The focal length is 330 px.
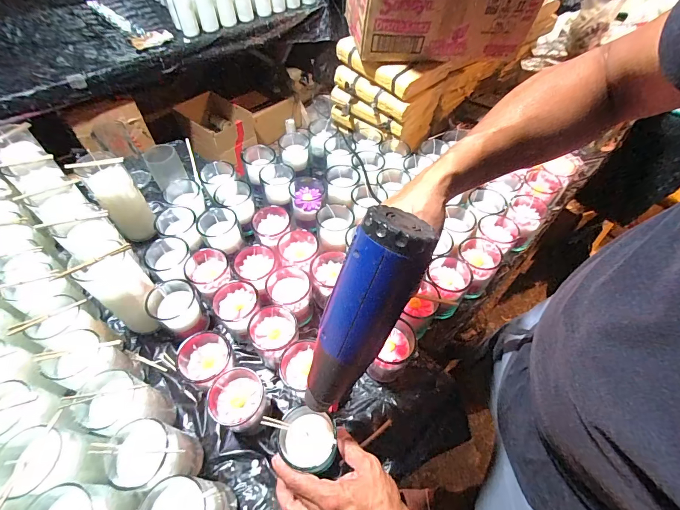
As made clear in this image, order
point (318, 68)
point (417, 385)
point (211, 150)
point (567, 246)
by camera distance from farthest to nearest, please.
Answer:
point (318, 68) > point (211, 150) > point (567, 246) > point (417, 385)

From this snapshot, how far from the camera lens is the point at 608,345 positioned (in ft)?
0.813

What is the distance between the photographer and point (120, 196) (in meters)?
0.593

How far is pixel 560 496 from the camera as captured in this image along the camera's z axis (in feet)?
1.124

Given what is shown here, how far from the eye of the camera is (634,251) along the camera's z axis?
0.263m

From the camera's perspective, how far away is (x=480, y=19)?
63.4 cm

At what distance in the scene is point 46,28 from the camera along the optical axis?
1.292 m

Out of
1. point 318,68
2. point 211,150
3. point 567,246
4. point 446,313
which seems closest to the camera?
point 446,313

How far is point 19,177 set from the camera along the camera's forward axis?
55.6 centimetres

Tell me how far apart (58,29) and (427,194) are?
174.1 centimetres

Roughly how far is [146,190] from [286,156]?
13.09 inches

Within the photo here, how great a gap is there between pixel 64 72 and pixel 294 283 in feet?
3.924

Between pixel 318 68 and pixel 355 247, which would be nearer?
pixel 355 247

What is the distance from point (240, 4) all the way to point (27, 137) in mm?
1019

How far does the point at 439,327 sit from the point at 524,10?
2.062ft

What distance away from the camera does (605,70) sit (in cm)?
33.4

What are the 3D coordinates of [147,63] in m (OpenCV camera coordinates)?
(-0.688, -0.684, 1.185)

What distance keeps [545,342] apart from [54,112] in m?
1.503

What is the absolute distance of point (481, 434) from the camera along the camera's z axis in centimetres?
108.2

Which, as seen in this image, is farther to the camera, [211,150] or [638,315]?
[211,150]

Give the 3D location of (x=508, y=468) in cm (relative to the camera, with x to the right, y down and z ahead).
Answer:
(24.2, 30.7, 47.6)

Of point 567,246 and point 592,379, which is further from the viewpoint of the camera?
point 567,246

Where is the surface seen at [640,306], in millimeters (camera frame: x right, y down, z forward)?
(214, 36, 235)
